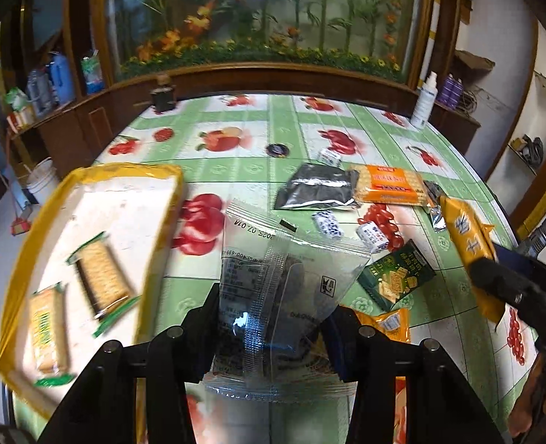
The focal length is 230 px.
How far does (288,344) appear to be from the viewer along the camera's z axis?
0.293 ft

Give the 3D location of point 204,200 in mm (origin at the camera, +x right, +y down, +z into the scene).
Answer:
(-80, -25, 258)

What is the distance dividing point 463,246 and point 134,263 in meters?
0.28

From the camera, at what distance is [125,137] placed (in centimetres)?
36.2

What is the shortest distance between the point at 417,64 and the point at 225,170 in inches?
55.07

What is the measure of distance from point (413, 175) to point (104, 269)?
38.6 centimetres

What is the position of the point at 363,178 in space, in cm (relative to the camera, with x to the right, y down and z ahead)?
(11.5, -5.6, 26.9)

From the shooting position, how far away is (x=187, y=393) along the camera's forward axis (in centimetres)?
12.6

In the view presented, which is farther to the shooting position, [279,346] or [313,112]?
[313,112]

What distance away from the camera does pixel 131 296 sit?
0.16m

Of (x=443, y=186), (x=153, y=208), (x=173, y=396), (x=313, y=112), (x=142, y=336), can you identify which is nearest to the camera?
(x=173, y=396)

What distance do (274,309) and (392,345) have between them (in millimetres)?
49

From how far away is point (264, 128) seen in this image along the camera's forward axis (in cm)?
38.8

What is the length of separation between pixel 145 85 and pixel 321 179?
1.22m

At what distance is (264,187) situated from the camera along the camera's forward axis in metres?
0.28

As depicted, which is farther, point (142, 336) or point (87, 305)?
point (87, 305)

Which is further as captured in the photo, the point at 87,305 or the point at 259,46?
the point at 259,46

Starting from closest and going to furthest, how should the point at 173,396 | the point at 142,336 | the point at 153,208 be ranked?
the point at 173,396
the point at 142,336
the point at 153,208

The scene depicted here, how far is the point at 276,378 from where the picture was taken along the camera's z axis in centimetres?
9.0

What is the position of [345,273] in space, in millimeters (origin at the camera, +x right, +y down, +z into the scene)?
(30, 21, 88)

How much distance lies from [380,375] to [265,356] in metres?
0.05

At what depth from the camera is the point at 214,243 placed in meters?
0.22

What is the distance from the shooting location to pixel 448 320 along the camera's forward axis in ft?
0.55
